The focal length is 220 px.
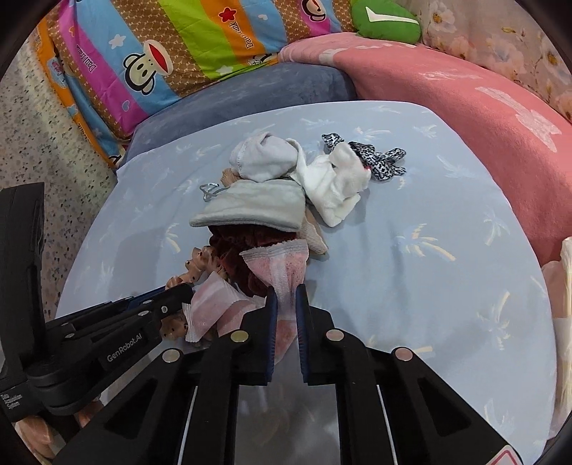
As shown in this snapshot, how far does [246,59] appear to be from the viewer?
67.5cm

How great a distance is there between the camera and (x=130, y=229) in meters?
0.257

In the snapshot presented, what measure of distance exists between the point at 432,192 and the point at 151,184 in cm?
39.9

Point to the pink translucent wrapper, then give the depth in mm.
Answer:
[282,271], 128 mm

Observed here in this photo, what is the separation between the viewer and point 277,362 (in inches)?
5.10

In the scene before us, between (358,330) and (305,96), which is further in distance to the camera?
(305,96)

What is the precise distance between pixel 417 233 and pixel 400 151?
101 mm

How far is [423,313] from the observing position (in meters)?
0.126

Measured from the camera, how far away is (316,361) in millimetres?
70

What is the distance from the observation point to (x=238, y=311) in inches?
5.46

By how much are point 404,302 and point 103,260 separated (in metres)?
0.362

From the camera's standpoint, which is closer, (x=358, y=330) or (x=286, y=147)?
(x=358, y=330)

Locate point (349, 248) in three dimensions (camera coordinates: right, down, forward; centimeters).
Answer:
(4.9, 0.6, 16.8)

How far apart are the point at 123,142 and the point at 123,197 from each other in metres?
0.611

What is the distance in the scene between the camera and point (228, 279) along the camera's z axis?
6.28 inches

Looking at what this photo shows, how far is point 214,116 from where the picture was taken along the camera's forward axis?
1.580 ft

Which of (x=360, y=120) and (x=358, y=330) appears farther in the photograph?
(x=360, y=120)

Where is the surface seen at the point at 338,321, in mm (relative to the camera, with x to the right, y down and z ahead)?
(34, 54, 139)
